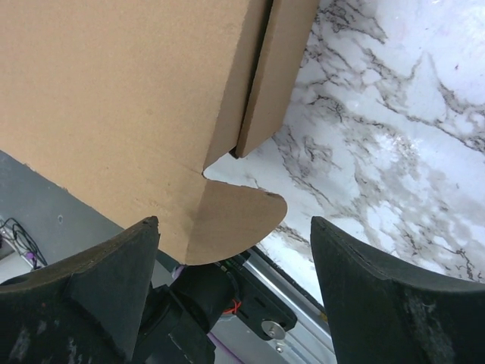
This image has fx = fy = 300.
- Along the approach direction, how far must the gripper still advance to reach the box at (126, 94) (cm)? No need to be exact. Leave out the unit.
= 5
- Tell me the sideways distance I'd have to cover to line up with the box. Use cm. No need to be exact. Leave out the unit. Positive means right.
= -5
